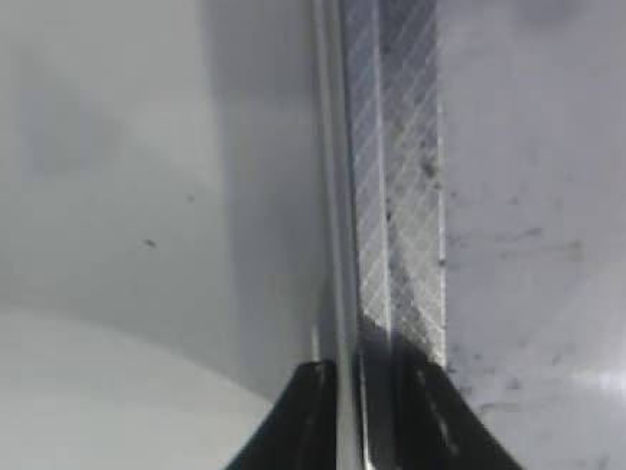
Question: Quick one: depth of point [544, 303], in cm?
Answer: The z-distance from the camera to point [544, 303] is 12.2 centimeters.

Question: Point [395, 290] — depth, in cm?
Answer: Point [395, 290] has a depth from the camera of 11.4 centimeters.

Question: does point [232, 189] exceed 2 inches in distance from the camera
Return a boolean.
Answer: true

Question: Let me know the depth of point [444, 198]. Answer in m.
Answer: The distance from the camera to point [444, 198] is 0.112 meters.

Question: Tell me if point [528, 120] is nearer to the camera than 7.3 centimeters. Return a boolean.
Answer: false

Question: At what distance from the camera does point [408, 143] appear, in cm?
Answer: From where the picture was taken, point [408, 143] is about 10.7 centimeters away.

